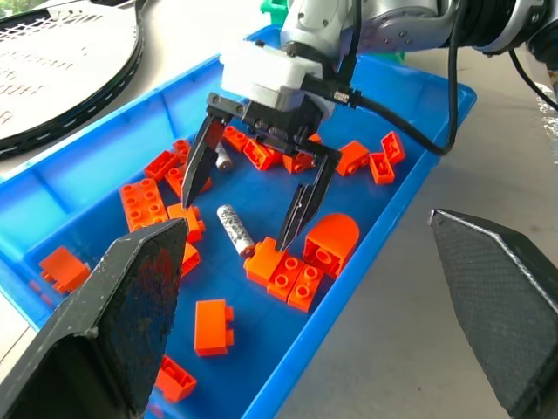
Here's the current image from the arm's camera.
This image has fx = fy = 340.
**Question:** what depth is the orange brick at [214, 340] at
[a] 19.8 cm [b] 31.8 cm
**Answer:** [a] 19.8 cm

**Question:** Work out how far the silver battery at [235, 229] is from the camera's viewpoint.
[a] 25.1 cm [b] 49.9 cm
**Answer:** [a] 25.1 cm

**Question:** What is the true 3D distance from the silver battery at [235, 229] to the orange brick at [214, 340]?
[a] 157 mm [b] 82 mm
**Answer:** [b] 82 mm

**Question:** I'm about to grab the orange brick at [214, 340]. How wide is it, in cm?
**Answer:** 1.8 cm

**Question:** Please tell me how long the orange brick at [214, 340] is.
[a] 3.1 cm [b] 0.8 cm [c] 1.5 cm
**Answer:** [a] 3.1 cm

